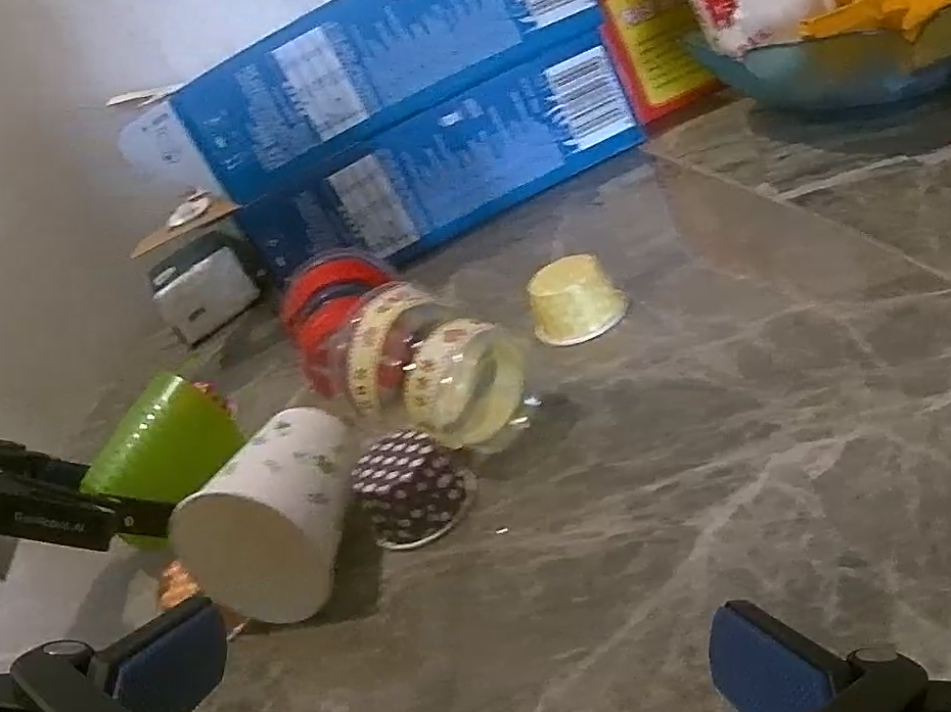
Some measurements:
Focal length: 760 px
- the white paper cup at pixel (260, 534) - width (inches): 2.5
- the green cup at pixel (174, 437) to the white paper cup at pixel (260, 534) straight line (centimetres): 11.8
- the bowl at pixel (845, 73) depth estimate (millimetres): 374
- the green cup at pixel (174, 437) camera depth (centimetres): 37.3
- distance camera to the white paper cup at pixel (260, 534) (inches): 11.3
